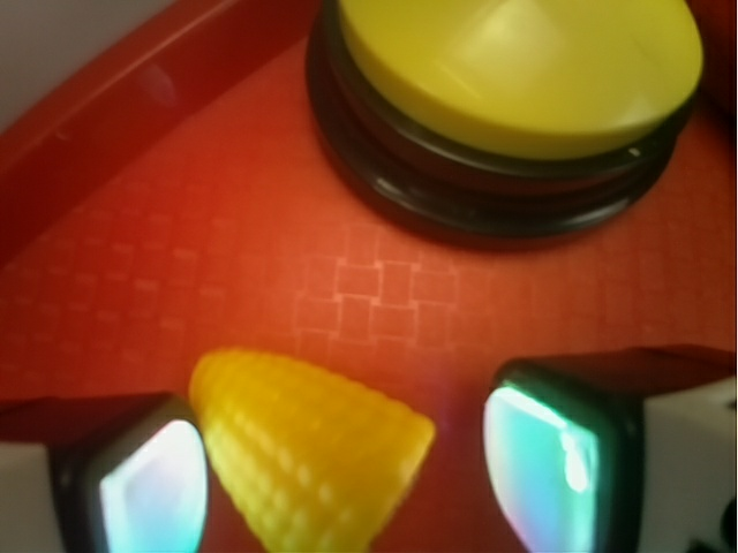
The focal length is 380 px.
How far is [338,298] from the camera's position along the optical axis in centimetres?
8.4

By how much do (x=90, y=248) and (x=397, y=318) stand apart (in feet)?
0.244

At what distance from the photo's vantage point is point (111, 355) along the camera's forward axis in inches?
3.27

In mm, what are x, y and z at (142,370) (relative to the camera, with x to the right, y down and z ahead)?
(-46, 19, 82)

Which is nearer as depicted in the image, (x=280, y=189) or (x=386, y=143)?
(x=386, y=143)

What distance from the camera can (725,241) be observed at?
8.3cm

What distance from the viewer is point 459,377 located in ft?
0.262

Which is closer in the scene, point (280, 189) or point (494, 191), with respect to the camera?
point (494, 191)

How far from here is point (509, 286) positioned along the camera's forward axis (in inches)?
3.27

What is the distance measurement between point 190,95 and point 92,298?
5.4 centimetres

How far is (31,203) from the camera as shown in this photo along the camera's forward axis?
0.084m

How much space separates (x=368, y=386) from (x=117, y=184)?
0.254 ft

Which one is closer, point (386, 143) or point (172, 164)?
point (386, 143)

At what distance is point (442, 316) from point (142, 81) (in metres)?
0.086

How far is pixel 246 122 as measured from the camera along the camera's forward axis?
0.093 meters

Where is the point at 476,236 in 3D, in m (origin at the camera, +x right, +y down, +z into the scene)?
(0.026, -0.009, 0.077)

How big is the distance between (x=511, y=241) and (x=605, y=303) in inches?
1.06

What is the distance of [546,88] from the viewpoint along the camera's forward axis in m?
0.056

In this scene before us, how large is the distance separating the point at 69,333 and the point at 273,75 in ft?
0.262

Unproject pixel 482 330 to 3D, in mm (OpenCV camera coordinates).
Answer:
(28, 10, 82)

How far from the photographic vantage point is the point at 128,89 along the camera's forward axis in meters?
0.082
